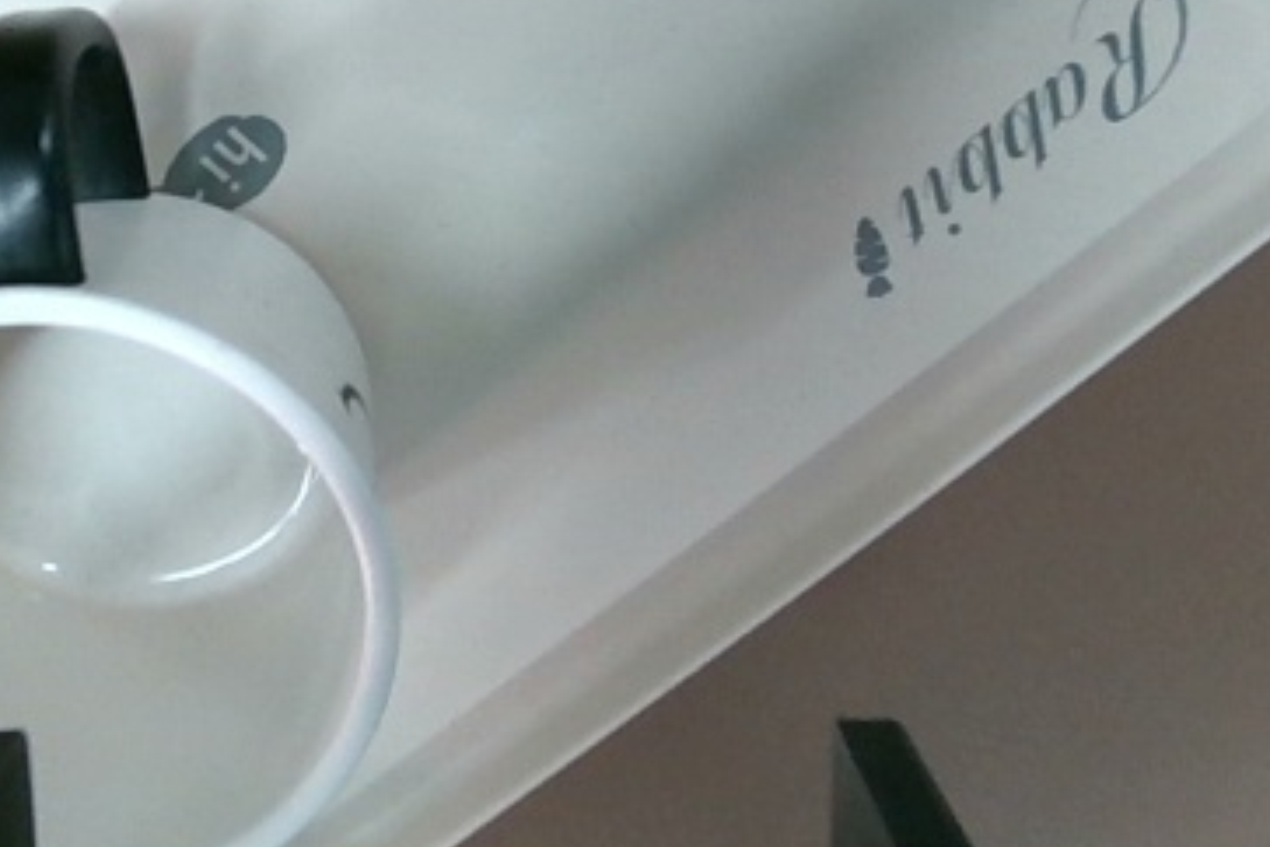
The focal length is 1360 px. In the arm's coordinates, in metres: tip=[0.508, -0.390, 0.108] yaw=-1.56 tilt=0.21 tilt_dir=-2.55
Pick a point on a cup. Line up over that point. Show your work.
Cup: at (43, 600)
Spot straight below the gripper: (409, 408)
Offset right in the image ≈ -0.073 m
Offset up in the image ≈ -0.031 m
Image right, in the arm's axes = (cos(yaw), sin(yaw)) = (cos(-1.56), sin(-1.56)) = (0.011, -1.000)
Image up, in the arm's axes = (-sin(yaw), cos(yaw)) = (1.000, 0.011)
Move = offset right × image right + offset up × image up = -0.073 × (0.011, -1.000) + (-0.031) × (1.000, 0.011) = (-0.032, 0.073) m
New position = tip + move = (0.508, -0.390) + (-0.032, 0.073) = (0.476, -0.317) m
Length of the move = √((-0.032)² + 0.073²) = 0.080 m
Already lined up (within 0.02 m)? 0.080 ≥ 0.02, so no
